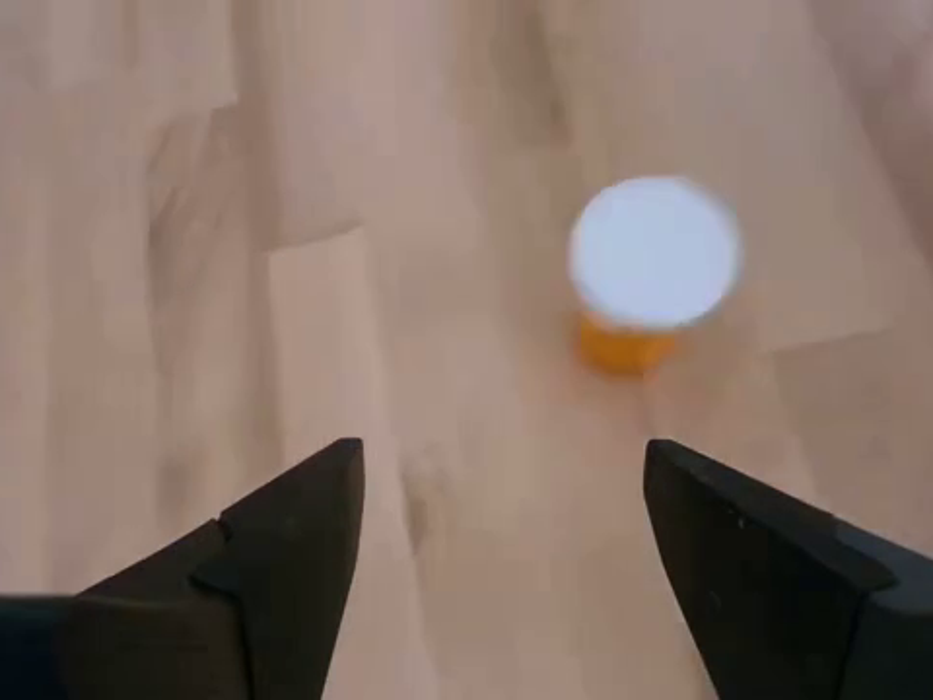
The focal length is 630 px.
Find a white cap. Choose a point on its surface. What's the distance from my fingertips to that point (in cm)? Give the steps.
Where the fingertips would meet: pixel (513, 461), depth ≈ 10.9 cm
White cap: pixel (657, 242), depth ≈ 17.3 cm
Forward = object depth − fingertip depth = 17.3 − 10.9 = 6.4 cm
Right of the fingertips ≈ 4.6 cm
Down from the fingertips ≈ -4.9 cm
Straight-line distance = √(forward² + right² + down²) = √(6.4² + 4.6² + (-4.9)²) = 9.3 cm
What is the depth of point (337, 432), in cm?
23.7
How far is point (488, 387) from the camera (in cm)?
23.5
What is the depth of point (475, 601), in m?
0.215
